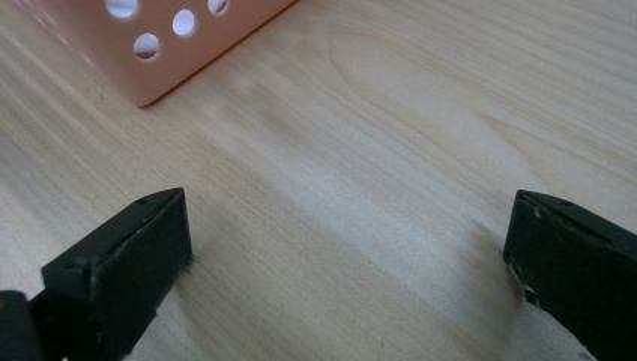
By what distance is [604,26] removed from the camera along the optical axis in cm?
14.7

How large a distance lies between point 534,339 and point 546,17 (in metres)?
0.141

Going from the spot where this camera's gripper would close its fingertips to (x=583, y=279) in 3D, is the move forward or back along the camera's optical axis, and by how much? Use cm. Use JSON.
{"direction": "back", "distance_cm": 4.9}

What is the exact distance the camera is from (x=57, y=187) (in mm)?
111

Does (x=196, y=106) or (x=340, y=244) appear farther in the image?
(x=196, y=106)

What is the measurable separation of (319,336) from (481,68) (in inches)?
4.80

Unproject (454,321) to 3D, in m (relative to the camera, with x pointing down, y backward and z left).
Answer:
(0.040, -0.092, -0.039)

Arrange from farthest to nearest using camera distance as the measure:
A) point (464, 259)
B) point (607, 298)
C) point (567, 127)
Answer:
point (567, 127)
point (464, 259)
point (607, 298)

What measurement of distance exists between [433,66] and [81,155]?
14.1cm

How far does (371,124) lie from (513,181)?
0.174ft

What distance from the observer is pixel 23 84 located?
132 millimetres

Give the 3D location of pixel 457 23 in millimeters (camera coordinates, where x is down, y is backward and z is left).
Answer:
(-72, -148, -64)

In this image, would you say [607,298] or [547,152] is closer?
[607,298]

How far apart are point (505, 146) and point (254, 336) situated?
4.19 inches

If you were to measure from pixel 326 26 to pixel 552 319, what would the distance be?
138 millimetres

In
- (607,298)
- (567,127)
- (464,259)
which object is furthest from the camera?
(567,127)

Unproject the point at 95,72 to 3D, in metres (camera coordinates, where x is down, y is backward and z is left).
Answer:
(-0.045, -0.135, 0.093)

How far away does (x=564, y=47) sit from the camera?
0.141 m

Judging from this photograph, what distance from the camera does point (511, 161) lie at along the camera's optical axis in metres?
0.116

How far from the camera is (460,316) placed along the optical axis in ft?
0.305

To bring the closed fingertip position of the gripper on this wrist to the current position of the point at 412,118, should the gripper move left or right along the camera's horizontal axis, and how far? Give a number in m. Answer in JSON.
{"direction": "right", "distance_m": 0.027}

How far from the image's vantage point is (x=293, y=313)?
93 mm

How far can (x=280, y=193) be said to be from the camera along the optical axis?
0.110 meters

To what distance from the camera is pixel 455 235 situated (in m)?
0.104

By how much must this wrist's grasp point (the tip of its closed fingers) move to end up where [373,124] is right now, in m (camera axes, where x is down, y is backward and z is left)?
(-0.030, -0.011, -0.012)

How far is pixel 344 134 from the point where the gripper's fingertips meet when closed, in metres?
0.027
